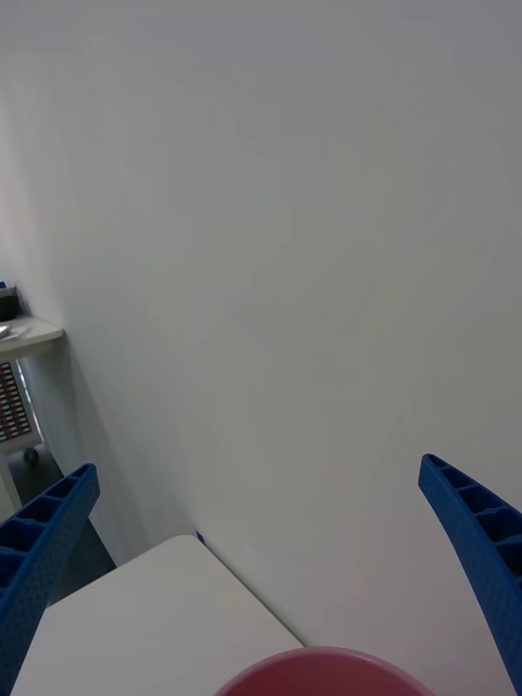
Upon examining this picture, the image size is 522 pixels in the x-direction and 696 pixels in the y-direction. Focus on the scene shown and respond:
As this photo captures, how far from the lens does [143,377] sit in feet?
2.422

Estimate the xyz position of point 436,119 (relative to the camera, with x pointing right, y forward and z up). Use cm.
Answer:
(10.3, 24.1, 13.3)

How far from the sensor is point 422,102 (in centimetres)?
24.4

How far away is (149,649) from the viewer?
537 mm

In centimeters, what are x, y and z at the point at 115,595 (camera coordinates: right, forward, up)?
(-21.1, 63.4, -36.6)

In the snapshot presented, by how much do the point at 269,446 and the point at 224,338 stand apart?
133 millimetres

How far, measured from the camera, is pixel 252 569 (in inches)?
23.10

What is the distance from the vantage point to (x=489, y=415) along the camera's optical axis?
0.265 metres

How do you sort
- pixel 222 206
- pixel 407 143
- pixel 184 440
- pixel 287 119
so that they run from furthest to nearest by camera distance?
pixel 184 440 → pixel 222 206 → pixel 287 119 → pixel 407 143

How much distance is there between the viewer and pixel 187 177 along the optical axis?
0.467 meters

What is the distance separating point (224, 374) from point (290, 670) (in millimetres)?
313

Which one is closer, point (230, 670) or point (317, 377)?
point (317, 377)

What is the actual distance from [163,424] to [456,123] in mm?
602

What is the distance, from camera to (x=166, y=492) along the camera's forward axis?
0.793m

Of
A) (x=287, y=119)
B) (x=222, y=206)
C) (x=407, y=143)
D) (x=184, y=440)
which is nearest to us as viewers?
(x=407, y=143)

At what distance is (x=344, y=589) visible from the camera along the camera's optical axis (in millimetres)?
431

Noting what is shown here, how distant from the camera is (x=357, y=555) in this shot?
1.316 ft

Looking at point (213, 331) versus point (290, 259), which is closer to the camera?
point (290, 259)

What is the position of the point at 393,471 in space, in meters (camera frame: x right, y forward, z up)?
(0.110, 0.342, -0.097)

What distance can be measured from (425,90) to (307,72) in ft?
0.319

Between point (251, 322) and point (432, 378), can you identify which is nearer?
point (432, 378)

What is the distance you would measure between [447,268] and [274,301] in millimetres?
174

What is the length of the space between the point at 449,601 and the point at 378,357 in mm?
199
